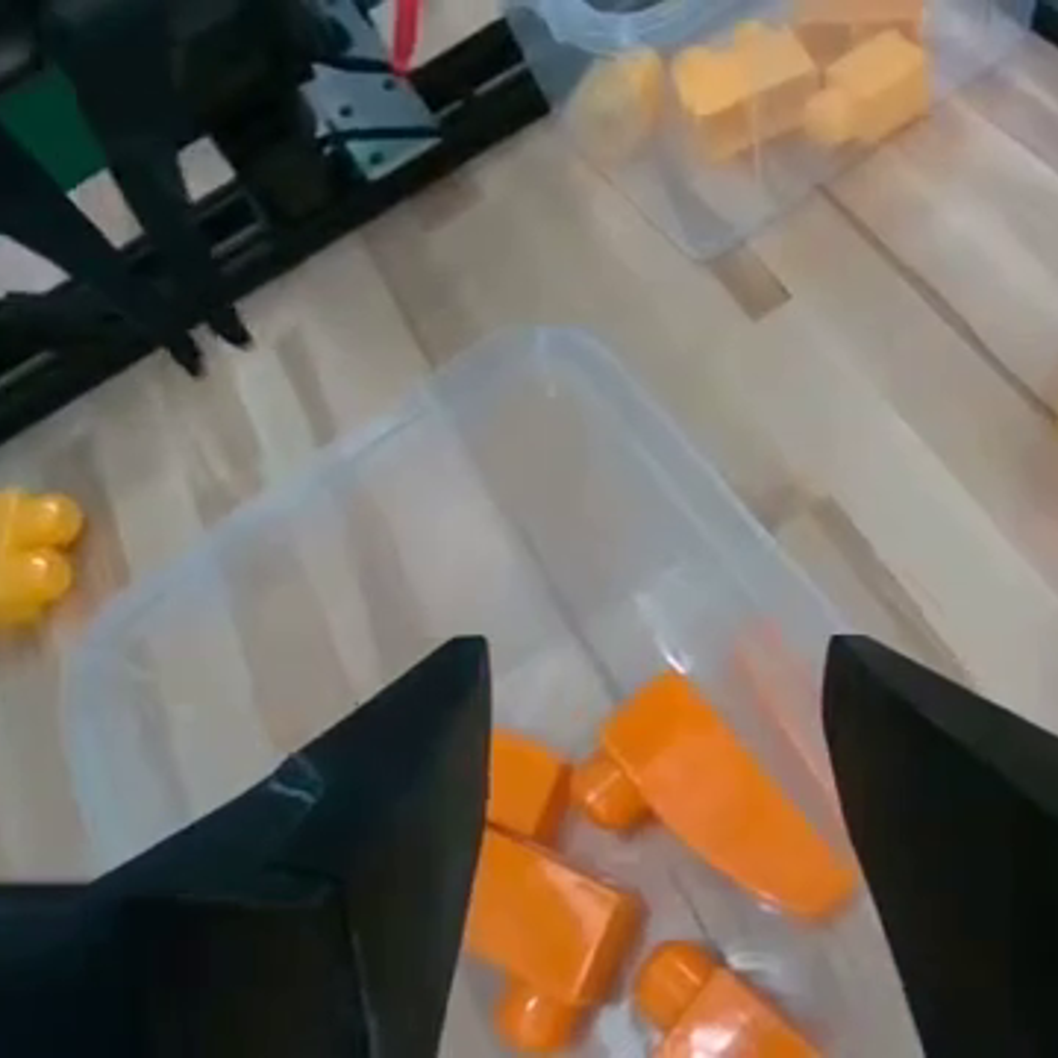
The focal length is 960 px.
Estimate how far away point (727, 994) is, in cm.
29.5
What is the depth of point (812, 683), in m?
0.365
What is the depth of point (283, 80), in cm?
47.1
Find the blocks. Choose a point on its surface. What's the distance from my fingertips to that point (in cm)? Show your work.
Where the fingertips would meet: at (684, 685), depth: about 10.9 cm
Blocks: at (653, 800), depth: about 32.9 cm
Ahead = object depth - fingertip depth = 32.9 - 10.9 = 22.0 cm
Right of the fingertips: about 1.1 cm
Down from the fingertips: about 7.7 cm
Distance = sqrt(ahead^2 + right^2 + down^2) = sqrt(22.0^2 + 1.1^2 + 7.7^2) = 23.3 cm
